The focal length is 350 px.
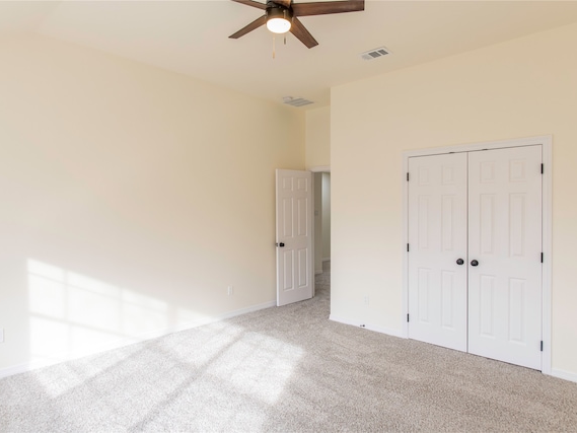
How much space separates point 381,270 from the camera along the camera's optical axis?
4253mm

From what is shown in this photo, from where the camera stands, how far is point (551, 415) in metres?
2.54

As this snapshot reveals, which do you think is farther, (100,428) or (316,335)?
(316,335)

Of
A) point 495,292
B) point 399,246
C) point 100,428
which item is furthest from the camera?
point 399,246

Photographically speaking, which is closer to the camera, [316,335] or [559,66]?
[559,66]

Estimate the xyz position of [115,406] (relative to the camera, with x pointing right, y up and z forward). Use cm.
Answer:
(-129, -141, 260)

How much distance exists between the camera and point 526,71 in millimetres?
3282

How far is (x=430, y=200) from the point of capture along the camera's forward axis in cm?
388

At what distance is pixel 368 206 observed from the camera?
172 inches

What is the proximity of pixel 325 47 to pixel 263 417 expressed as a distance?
130 inches

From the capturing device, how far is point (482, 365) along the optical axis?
3.33 m

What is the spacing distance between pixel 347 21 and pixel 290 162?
2.78 metres

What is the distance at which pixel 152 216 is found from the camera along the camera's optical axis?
13.1 ft

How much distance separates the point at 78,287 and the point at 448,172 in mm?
3947

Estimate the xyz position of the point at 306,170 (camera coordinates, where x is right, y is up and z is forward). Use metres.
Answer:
(0.30, 0.76, 5.84)

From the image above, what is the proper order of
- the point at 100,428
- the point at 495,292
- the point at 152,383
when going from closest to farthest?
the point at 100,428
the point at 152,383
the point at 495,292

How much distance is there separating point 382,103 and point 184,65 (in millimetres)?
2343

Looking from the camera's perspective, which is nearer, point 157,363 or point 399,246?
point 157,363

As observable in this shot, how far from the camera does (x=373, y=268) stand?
433 cm

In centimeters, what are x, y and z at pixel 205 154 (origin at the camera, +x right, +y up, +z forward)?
(-107, 80, 450)

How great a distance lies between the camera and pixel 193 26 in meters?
3.06

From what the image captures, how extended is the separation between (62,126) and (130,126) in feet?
2.16

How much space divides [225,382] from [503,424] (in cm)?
207
